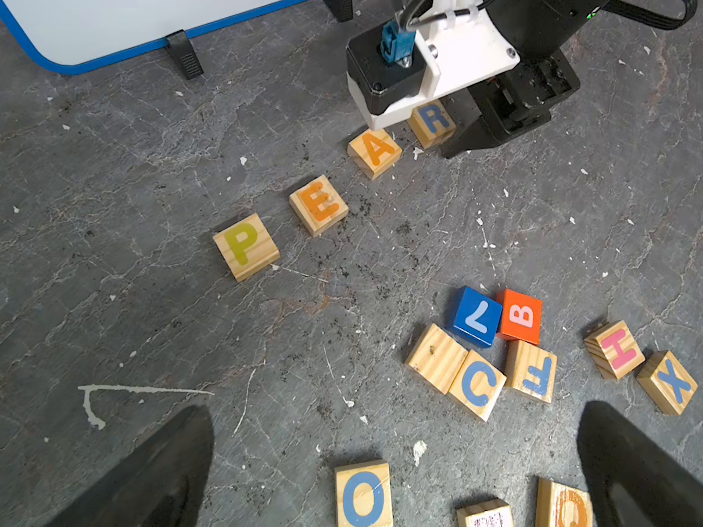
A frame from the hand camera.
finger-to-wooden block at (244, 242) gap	18 centimetres
